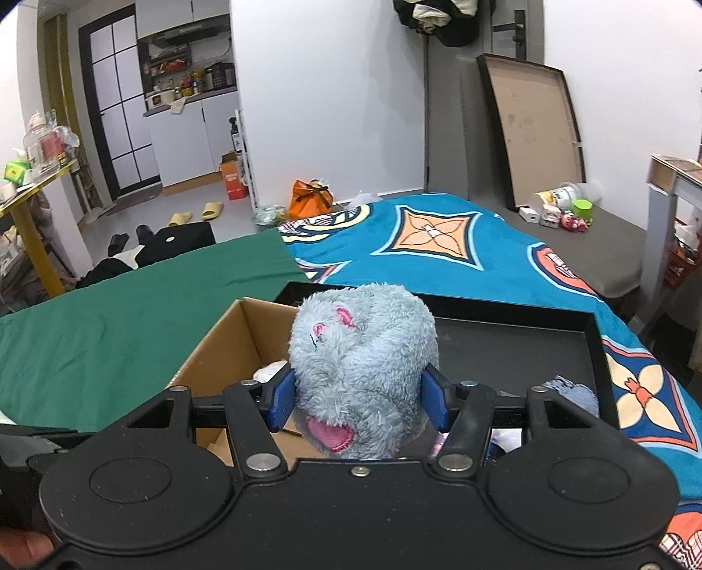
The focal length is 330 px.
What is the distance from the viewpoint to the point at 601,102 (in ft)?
2.05

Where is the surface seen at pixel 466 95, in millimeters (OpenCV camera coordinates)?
(256, -467, 661)

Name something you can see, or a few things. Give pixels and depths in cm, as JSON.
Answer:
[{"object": "blue plush toy", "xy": [361, 364], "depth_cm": 11.2}]

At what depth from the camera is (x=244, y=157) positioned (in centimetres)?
160.1

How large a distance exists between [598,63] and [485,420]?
1055 millimetres

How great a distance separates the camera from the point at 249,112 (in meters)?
1.26

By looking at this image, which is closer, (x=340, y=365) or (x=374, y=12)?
(x=340, y=365)

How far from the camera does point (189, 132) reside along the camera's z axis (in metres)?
2.13

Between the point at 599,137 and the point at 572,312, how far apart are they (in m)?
0.73

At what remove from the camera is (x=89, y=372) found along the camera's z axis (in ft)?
1.20

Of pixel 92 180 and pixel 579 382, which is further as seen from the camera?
pixel 92 180

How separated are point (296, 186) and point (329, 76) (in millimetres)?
556

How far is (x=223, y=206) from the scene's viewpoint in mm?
1950

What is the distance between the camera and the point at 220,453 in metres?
0.26

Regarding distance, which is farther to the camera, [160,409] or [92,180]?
[92,180]

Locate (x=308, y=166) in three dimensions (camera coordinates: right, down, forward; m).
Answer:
(-0.253, -0.595, 1.495)

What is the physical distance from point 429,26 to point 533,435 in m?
1.44

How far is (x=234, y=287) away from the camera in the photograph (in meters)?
0.51
